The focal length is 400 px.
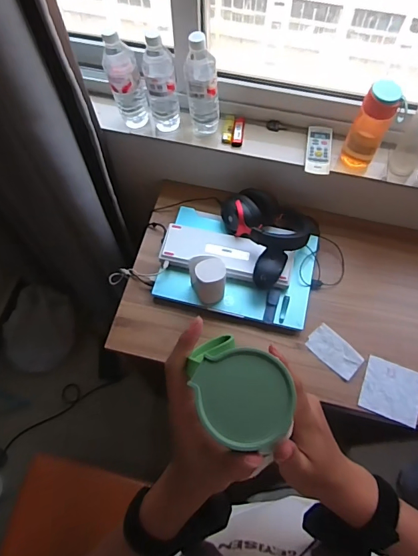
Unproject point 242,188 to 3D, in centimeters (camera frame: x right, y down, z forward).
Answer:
(8.5, -22.6, 101.2)

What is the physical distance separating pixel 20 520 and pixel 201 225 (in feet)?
2.93

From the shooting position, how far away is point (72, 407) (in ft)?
5.16

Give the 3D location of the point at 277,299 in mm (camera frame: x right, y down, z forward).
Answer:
(158, 50, 931)

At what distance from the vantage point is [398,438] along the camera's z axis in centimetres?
153.0

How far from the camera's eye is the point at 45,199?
3.593 ft

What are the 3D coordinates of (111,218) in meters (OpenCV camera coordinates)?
(-0.271, -0.165, 1.113)

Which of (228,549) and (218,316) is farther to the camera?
(218,316)

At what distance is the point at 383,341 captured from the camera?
3.056 feet

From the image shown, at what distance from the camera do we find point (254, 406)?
279 mm

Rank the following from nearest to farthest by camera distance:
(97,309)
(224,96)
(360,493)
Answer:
(360,493), (224,96), (97,309)

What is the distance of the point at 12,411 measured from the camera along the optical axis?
155.6 cm

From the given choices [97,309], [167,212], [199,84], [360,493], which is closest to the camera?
[360,493]

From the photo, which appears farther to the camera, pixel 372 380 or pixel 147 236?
pixel 147 236

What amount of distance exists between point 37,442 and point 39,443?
0.064ft

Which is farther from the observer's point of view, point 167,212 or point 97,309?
point 97,309

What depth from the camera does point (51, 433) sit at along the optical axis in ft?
4.96

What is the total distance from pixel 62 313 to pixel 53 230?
1.527 ft

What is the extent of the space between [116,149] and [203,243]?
1.114 ft

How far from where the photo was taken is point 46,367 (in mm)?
1592

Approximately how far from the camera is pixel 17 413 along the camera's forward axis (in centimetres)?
155.8

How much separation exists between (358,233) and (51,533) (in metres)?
1.12

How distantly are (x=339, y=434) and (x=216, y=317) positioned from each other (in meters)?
0.92
